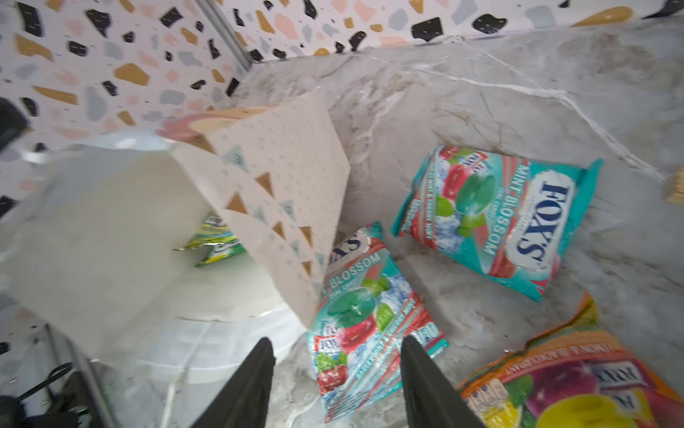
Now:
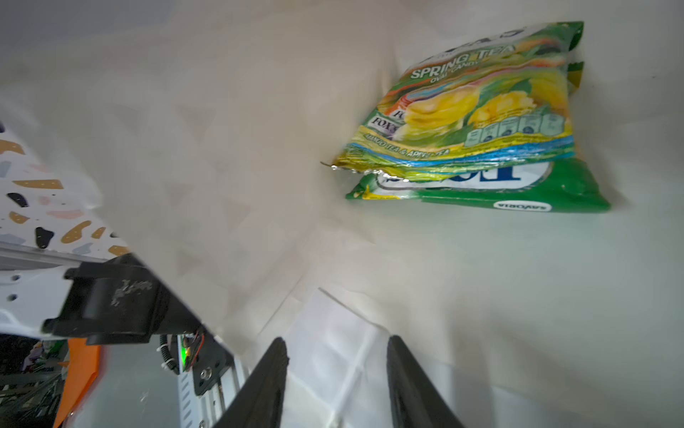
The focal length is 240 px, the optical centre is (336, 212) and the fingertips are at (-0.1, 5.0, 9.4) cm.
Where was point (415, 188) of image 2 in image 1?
[232, 246]
